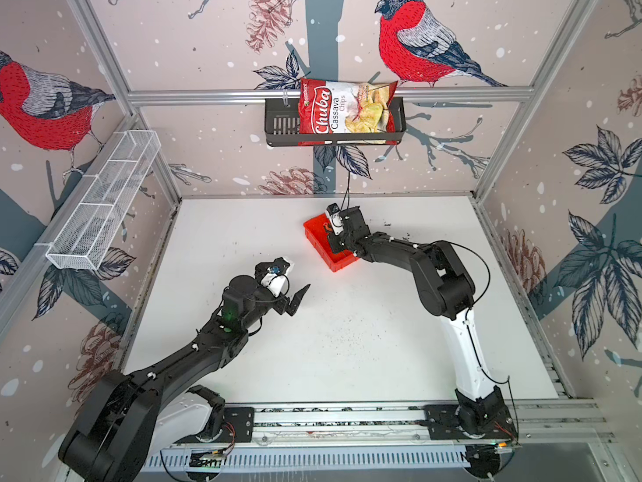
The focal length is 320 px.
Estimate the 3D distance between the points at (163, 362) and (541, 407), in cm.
87.5
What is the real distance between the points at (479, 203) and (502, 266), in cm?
31.6
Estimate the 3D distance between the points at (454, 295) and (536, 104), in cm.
71.9
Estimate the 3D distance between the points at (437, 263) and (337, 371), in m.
0.40
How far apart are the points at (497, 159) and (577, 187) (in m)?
0.35
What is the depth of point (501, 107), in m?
0.99
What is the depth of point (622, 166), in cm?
67.9
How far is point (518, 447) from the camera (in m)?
0.71
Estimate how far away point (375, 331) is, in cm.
89.4
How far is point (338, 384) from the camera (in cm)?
80.8
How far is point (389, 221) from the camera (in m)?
1.16
